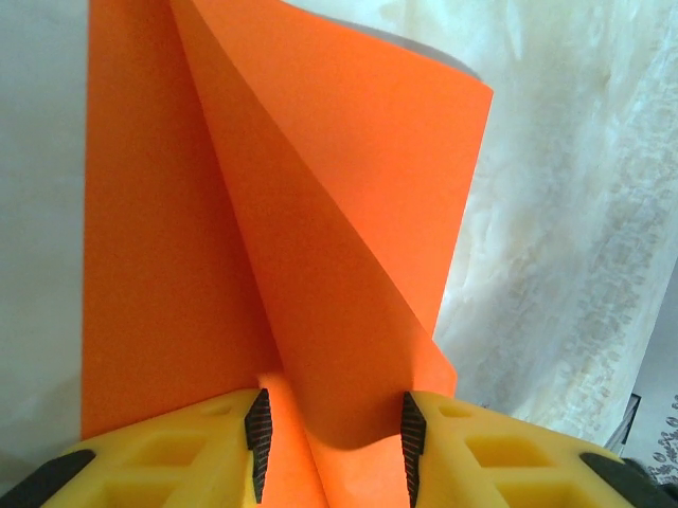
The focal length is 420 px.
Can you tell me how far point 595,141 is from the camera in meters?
0.191

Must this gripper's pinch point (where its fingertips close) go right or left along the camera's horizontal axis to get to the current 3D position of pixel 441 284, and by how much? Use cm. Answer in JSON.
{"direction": "right", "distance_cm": 3.3}

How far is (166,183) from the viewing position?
0.065 metres

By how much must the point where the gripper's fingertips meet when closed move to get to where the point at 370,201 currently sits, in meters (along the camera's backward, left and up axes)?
(-0.003, -0.008, 0.047)

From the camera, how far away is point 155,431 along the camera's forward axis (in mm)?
70

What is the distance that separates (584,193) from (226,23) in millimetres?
194

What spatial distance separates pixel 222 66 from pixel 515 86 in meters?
0.103

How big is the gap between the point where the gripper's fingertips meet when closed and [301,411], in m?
0.008

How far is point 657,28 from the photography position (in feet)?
0.672

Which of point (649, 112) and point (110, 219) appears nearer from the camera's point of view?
point (110, 219)

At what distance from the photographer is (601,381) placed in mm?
364

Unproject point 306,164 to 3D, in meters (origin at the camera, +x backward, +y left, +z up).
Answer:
(-0.077, 0.005, 0.017)

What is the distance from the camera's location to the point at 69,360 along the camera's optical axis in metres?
0.064

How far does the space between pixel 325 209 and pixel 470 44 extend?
0.067 m

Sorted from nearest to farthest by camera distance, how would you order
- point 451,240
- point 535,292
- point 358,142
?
point 358,142, point 451,240, point 535,292

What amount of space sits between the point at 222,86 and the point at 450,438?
67mm

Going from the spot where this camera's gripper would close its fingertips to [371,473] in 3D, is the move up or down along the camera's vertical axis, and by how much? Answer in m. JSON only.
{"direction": "down", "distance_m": 0.020}

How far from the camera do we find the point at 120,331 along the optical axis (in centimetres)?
6.7

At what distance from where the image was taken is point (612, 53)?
0.579ft

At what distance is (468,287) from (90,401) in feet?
0.387

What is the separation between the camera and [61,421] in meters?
0.066

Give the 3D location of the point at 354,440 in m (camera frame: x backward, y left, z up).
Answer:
(-0.096, -0.005, -0.042)

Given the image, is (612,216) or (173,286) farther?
(612,216)

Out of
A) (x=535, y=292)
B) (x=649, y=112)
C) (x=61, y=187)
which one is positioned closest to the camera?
(x=61, y=187)

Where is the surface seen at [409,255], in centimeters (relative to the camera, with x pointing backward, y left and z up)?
(-11.4, -2.1, 0.1)

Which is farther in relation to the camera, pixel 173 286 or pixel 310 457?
pixel 310 457

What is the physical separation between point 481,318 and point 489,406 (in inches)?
2.32
